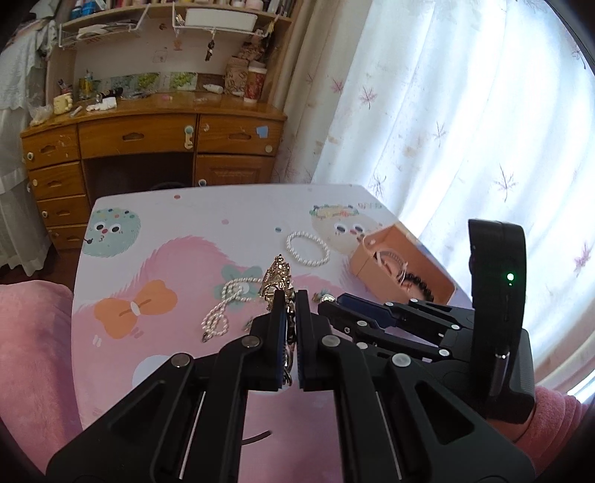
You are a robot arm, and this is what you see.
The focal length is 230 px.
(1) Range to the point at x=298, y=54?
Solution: 0.790 meters.
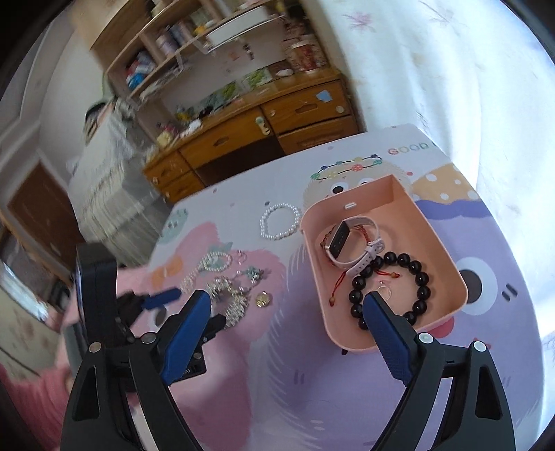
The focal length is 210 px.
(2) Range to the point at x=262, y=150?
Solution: 0.929 meters.
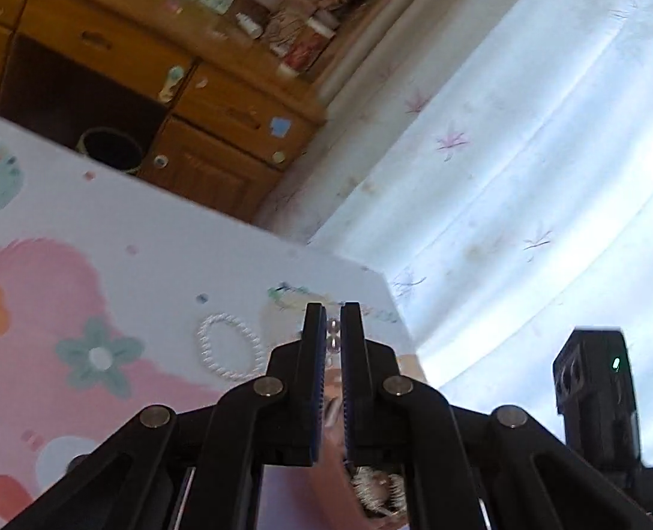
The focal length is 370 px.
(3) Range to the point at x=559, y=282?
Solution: 0.453 meters.
